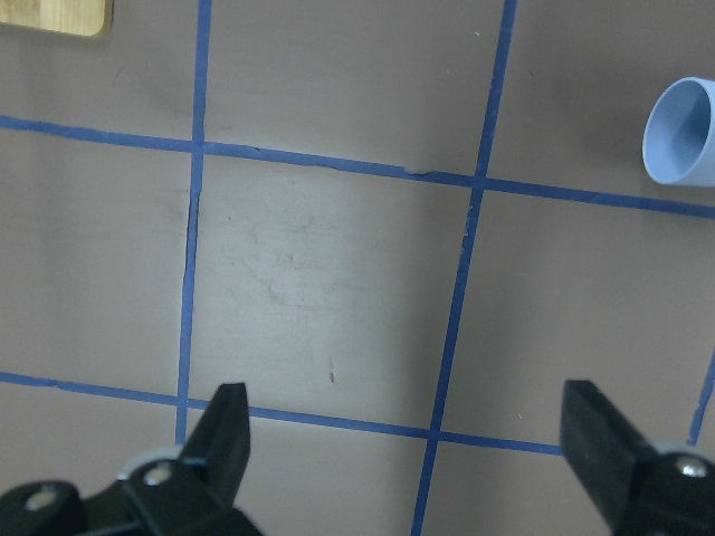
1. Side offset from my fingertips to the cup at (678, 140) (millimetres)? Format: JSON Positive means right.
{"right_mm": 232}
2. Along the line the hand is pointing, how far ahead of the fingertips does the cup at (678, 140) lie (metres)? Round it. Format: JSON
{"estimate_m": 0.29}
